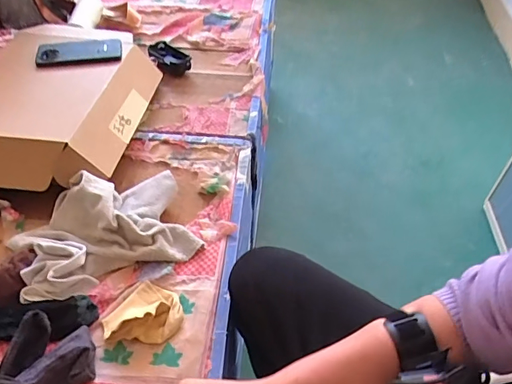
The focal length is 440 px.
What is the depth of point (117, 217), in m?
0.645
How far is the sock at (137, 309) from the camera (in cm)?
60.9
